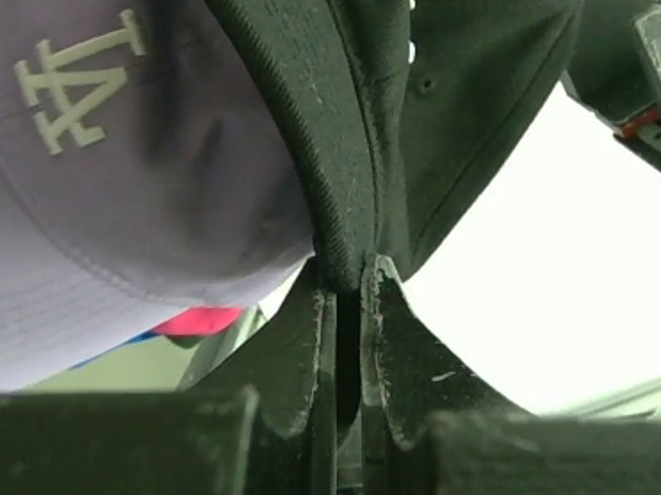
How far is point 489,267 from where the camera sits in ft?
2.529

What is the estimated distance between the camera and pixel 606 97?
1.203ft

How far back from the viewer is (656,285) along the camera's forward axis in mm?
774

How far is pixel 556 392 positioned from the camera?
2.728 feet

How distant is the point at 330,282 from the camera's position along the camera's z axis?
122mm

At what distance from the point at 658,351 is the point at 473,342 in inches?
8.47

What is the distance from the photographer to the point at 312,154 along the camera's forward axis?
0.118 m

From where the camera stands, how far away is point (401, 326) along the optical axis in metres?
0.103

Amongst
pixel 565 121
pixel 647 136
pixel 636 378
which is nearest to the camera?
pixel 647 136

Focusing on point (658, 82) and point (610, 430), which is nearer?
point (610, 430)

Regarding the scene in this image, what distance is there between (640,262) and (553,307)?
107 millimetres

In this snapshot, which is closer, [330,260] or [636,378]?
[330,260]

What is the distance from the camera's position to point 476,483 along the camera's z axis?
32 mm

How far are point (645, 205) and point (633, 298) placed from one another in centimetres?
11.0

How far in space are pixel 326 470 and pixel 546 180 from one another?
2.319ft

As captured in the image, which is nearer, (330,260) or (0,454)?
(0,454)

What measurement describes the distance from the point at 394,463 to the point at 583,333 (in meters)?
0.808

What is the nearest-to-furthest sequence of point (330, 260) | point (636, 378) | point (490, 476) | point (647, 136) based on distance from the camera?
point (490, 476), point (330, 260), point (647, 136), point (636, 378)

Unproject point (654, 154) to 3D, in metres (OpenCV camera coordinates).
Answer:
(0.160, -0.046, 0.335)

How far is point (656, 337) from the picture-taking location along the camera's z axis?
2.622 feet

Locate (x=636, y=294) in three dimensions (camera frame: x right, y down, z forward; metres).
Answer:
(0.343, 0.052, 0.778)

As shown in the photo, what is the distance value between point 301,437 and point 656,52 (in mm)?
268

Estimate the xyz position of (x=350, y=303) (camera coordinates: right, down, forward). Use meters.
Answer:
(0.003, 0.009, 0.117)
